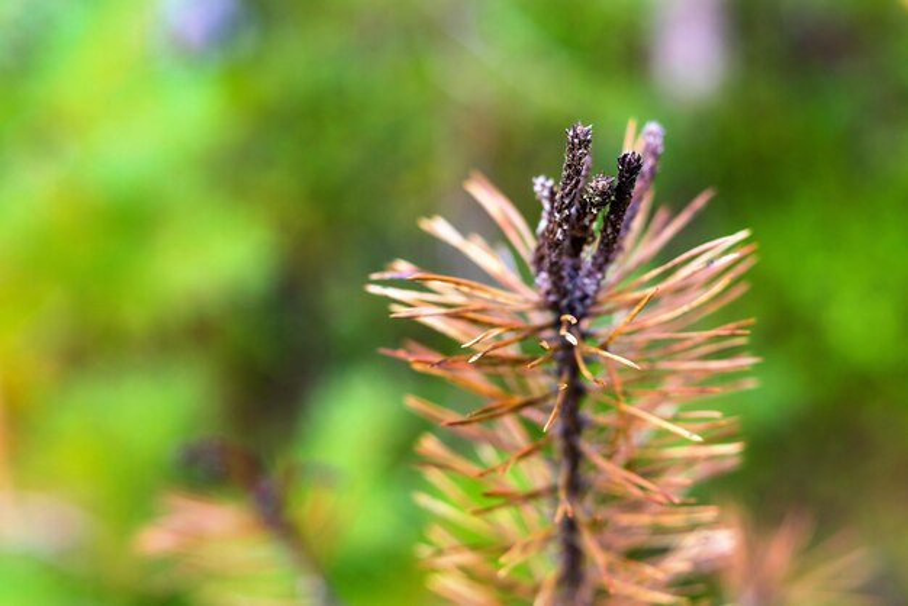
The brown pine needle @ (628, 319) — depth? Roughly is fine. The depth is 25 cm.
